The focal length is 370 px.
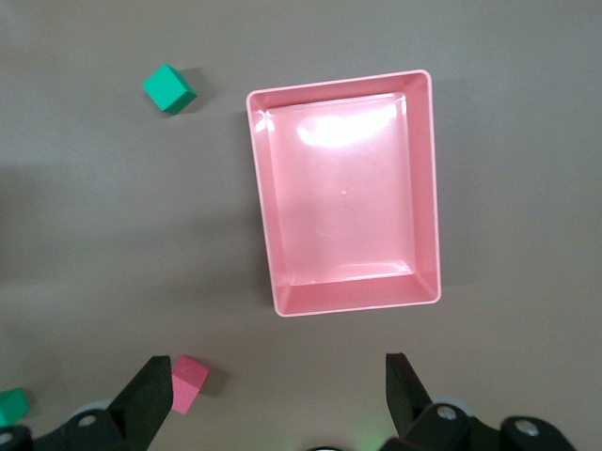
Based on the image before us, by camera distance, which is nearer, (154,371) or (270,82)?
(154,371)

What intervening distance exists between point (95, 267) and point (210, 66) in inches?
15.78

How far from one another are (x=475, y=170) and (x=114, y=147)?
59.0cm

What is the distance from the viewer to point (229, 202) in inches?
23.97

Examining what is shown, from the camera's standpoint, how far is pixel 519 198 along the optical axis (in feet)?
1.923

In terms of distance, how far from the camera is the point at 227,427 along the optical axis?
0.700 metres

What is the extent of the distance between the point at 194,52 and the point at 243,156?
0.176 meters

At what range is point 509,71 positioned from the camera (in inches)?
21.58

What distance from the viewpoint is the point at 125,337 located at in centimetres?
66.9

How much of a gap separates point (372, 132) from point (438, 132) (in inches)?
4.07

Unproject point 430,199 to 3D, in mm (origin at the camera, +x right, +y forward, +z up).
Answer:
(179, 510, 38)

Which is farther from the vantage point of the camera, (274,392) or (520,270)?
(274,392)

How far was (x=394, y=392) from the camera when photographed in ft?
0.443

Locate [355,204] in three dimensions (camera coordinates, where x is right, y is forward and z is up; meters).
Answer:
(0.086, 0.600, 0.037)

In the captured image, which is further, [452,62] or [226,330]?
[226,330]

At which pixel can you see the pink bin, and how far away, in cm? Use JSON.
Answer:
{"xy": [428, 188], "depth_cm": 51.3}

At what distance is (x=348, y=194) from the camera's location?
59.7 cm

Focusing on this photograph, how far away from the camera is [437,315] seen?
0.634 metres
